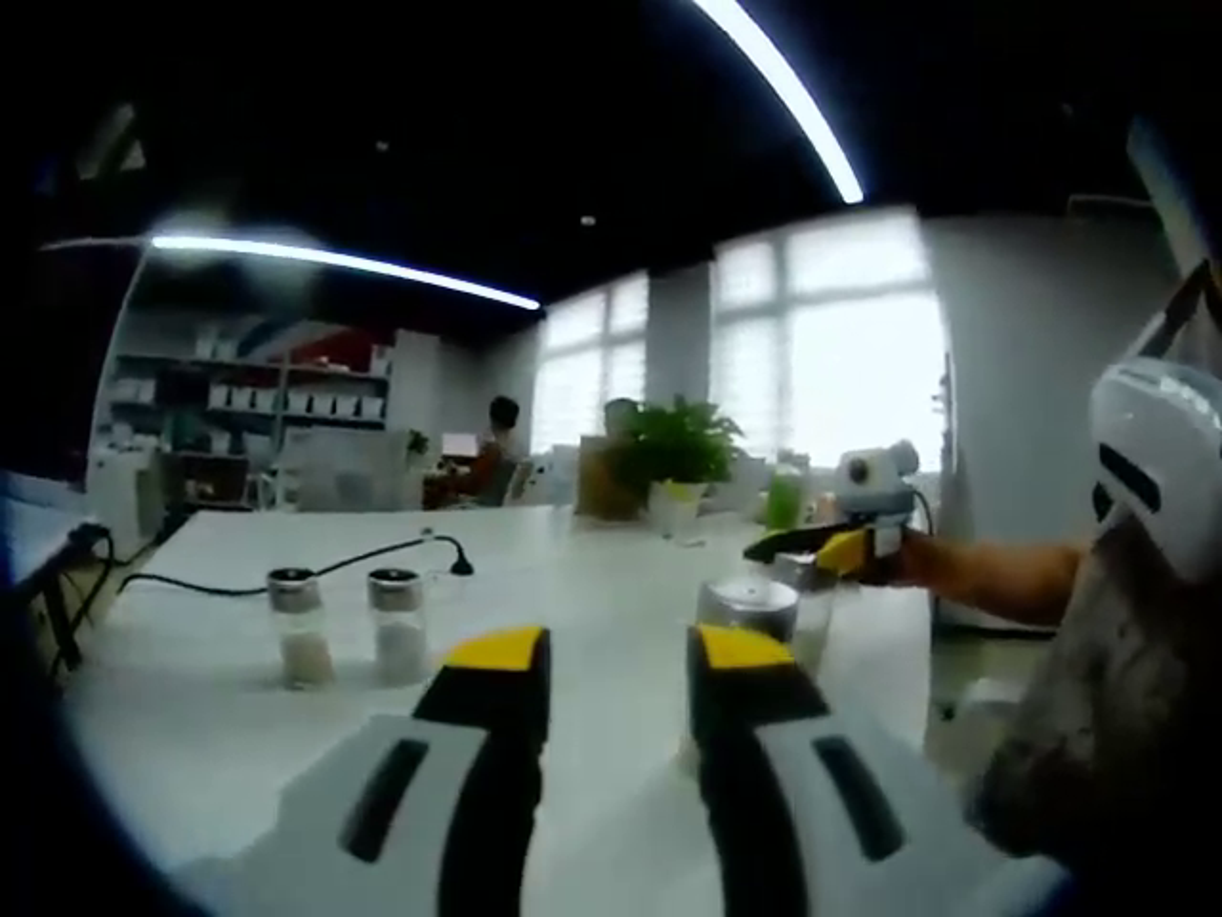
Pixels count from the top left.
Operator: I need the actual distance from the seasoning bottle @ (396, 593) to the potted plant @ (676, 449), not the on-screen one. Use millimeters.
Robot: 906
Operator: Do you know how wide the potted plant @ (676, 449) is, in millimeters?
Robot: 334
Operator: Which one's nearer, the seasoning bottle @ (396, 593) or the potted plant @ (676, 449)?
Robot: seasoning bottle
